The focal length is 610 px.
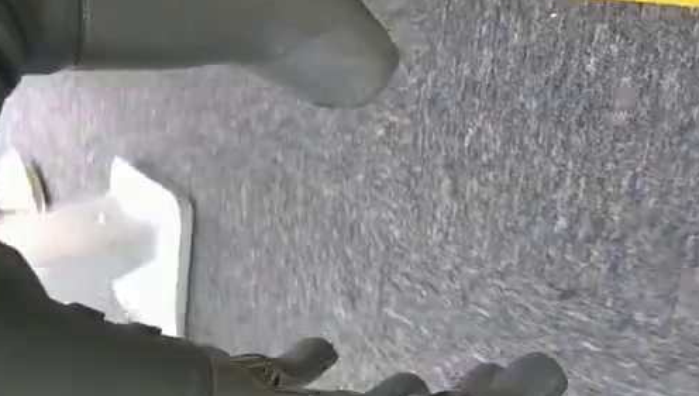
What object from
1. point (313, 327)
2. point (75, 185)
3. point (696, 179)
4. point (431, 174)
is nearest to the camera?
point (696, 179)

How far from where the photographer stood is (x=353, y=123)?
0.902 metres

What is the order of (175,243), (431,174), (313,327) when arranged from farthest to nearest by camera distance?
(175,243) → (313,327) → (431,174)

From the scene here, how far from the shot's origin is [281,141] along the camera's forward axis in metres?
1.024

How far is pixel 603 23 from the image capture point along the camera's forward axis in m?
0.624

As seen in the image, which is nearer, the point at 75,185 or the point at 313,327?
the point at 313,327

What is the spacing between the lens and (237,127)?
1107 mm

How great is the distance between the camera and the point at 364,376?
0.937 m

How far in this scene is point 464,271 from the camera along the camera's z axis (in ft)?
2.574

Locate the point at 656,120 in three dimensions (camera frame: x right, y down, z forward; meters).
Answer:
(0.309, -0.078, 0.595)

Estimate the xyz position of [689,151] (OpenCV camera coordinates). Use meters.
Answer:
(0.334, -0.046, 0.574)

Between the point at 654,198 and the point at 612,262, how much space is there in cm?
8.5

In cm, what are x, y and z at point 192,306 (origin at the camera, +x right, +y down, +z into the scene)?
(-32.3, 22.7, 128.7)

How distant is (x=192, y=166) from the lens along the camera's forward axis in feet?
4.030

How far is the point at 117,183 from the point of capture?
140.3 cm

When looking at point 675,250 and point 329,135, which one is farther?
point 329,135

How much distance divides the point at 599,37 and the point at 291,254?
610mm

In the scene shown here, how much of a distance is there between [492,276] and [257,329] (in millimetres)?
537

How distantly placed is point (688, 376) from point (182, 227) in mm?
955

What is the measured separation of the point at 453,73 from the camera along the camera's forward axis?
2.513 feet

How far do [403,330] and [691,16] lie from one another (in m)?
0.539

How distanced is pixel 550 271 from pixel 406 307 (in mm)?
238

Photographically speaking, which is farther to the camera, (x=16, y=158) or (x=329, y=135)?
(x=16, y=158)
